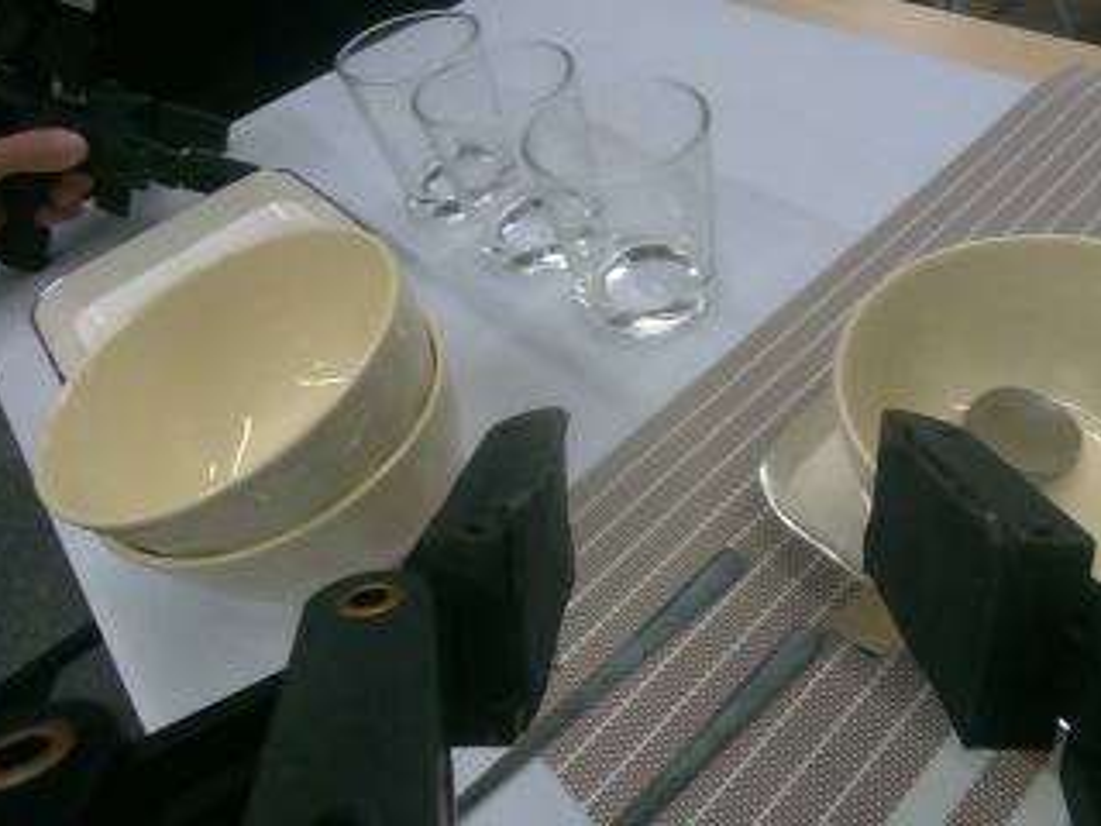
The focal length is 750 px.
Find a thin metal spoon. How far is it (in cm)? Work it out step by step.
Position in the image: (1020, 421)
Opposite edges: (982, 394), (1073, 462)
Size in pixels = sqrt((1073 - 982)^2 + (462 - 394)^2) = 114 px
True size: about 3.5 cm
Depth = focal length * true size / size in pixels = 750 * 3.5 / 114 = 23.0 cm
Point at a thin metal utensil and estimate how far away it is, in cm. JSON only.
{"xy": [720, 569], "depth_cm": 25.4}
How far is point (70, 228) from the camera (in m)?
0.471
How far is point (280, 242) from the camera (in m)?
0.264
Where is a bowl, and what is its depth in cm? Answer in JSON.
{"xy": [1082, 318], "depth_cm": 24.1}
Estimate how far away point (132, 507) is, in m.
0.237
